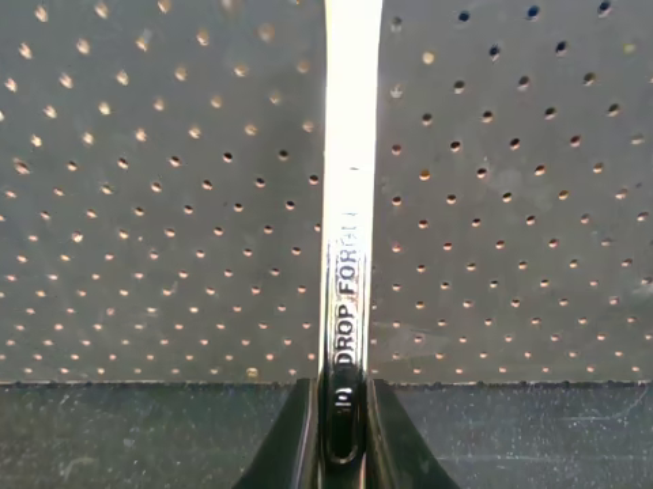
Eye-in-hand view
closer to camera: the pegboard at pixel (109, 204) or the point at (109, 31)?
=> the point at (109, 31)
closer to camera: the point at (559, 251) or the point at (252, 332)?
=> the point at (559, 251)
closer to camera: the point at (74, 443) or the point at (648, 264)?
=> the point at (648, 264)
What's the camera depth reading for the point at (529, 453), in centimeters?
=> 24.7cm
Distance of the point at (94, 270) from the lens, in centimeters?
=> 24.6cm
From the point at (559, 251), how far is the point at (252, 332), in centimeters?
=> 17.4cm
